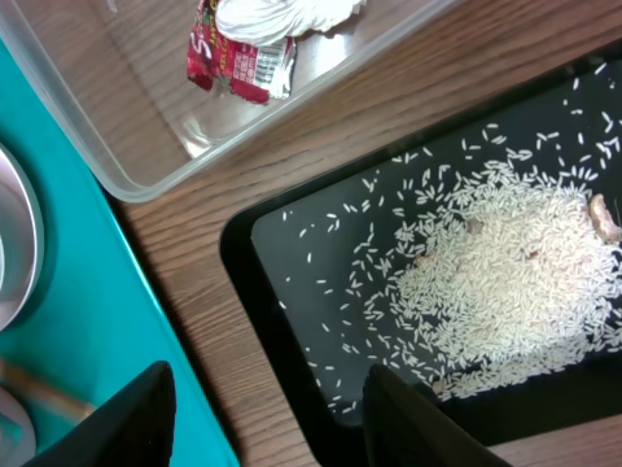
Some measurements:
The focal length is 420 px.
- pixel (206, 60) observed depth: 0.24 meters
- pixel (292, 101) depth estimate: 0.18 meters
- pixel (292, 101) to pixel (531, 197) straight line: 0.17 meters
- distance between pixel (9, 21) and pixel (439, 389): 0.33 meters
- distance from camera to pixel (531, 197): 0.27 meters
